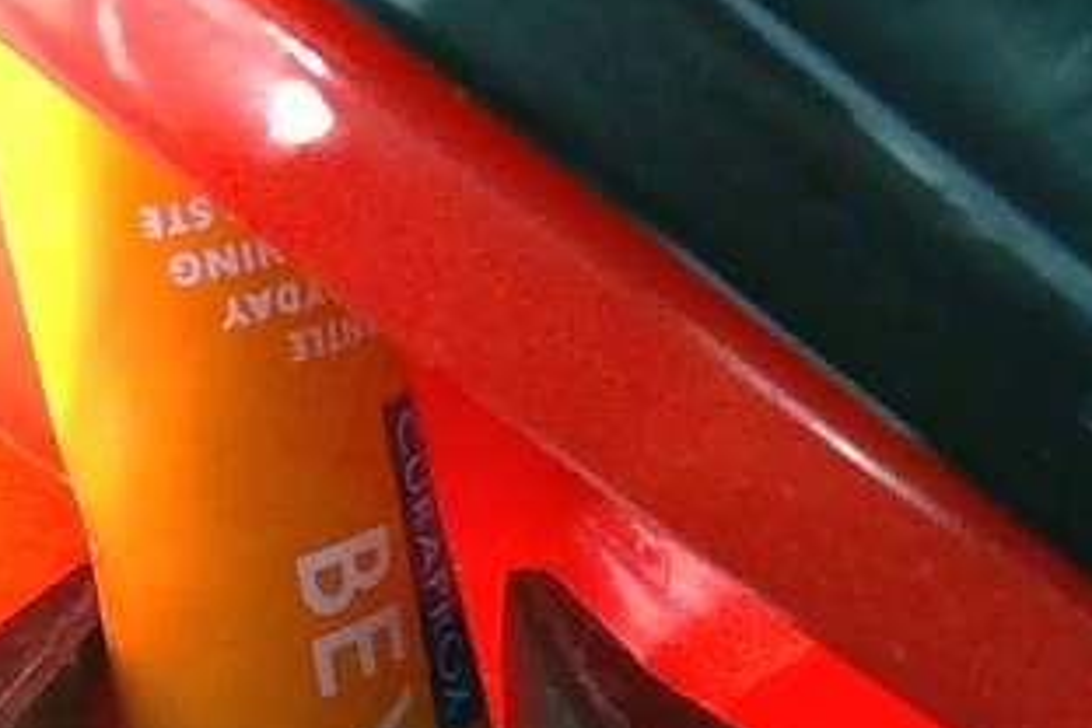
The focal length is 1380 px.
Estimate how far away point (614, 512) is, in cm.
16.0
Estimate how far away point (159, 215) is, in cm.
10.6
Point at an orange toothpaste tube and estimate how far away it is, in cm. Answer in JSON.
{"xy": [302, 705], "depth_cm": 11.4}
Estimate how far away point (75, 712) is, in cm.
11.6
